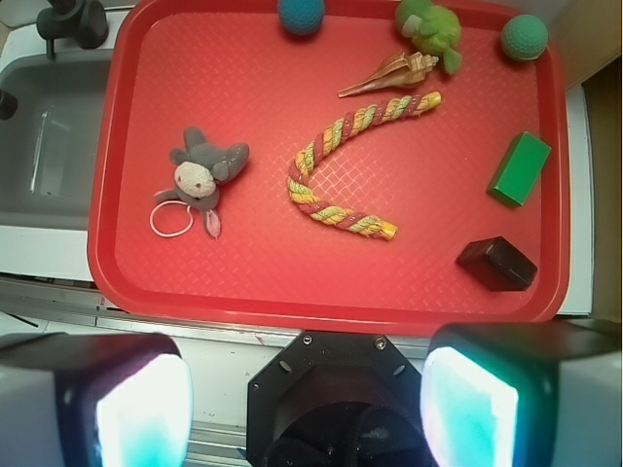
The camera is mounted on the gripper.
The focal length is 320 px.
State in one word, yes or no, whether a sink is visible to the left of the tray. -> Yes
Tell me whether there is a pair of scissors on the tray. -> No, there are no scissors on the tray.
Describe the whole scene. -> A red tray with a raised rim holds a scattering of small items, including soft toys, textured balls, a twisted rope, a shell and two blocks. A grey sink with a dark tap sits to the left of the tray. Parts of the gripper, with brightly lit pale ends, show along the bottom of the view.
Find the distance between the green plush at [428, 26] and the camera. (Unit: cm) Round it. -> 29
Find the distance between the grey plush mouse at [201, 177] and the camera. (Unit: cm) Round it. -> 28
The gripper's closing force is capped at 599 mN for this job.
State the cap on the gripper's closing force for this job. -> The closing force is capped at 599 mN.
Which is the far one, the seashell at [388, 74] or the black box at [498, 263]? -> seashell
